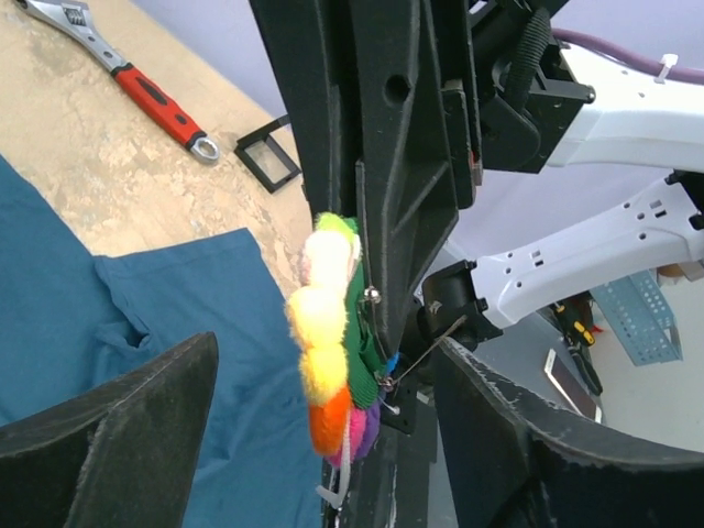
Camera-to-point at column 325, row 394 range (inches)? Approximately 4.6 inches
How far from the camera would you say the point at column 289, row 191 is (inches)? Approximately 24.1 inches
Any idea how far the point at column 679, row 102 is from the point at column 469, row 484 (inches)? Approximately 11.8 inches
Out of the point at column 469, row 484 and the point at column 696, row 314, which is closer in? The point at column 469, row 484
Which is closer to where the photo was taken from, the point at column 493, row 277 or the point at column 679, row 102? The point at column 679, row 102
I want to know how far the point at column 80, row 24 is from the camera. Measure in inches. Approximately 19.5 inches
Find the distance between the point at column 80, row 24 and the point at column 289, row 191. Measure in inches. Approximately 11.3 inches
